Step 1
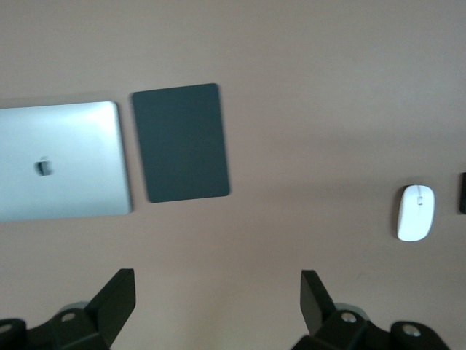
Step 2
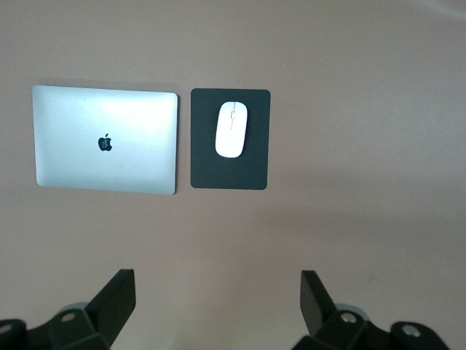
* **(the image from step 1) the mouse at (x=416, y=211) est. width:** 0.067 m.
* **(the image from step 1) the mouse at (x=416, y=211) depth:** 0.526 m.
